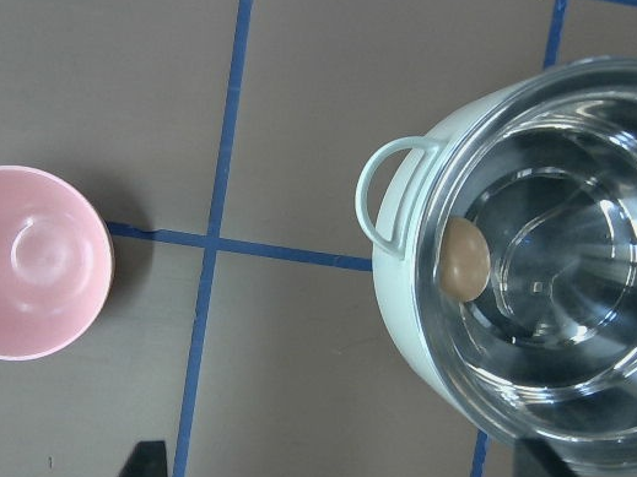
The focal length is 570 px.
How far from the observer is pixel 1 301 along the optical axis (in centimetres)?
41.8

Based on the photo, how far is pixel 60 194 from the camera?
39.8 centimetres

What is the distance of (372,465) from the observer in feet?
1.51

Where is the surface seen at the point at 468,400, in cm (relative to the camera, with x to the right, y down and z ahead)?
(8.8, 9.5, 33.5)

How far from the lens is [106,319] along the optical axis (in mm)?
441

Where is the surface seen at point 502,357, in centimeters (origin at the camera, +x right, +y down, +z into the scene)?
(13.3, 8.6, 41.5)

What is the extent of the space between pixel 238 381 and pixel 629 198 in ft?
1.05

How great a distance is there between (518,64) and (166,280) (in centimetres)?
32.5

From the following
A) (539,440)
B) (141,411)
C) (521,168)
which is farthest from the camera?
(141,411)

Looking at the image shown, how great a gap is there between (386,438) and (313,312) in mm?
119

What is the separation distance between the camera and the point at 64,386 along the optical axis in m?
0.44

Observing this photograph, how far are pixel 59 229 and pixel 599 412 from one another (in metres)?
0.40

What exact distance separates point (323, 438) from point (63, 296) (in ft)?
0.77

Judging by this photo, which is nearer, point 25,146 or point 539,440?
point 539,440

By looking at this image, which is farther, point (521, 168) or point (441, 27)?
point (441, 27)

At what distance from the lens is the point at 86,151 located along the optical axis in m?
0.44

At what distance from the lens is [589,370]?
40.8cm

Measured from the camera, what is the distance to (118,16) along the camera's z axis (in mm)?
432

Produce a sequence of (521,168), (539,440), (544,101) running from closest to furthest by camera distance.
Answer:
(539,440), (544,101), (521,168)

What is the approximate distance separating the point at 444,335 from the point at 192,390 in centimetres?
21.9

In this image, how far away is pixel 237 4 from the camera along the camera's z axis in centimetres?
43.8

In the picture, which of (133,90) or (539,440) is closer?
(539,440)

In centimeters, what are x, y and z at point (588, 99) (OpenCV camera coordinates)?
(16.1, -8.3, 34.7)
